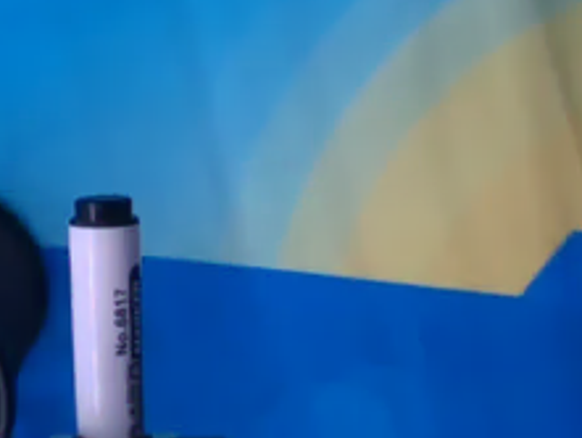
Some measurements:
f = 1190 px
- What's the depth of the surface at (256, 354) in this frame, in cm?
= 45.1
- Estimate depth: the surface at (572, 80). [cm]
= 42.9
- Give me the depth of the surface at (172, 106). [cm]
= 42.3
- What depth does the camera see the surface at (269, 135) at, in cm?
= 42.8
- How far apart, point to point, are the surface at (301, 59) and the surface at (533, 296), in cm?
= 12.1
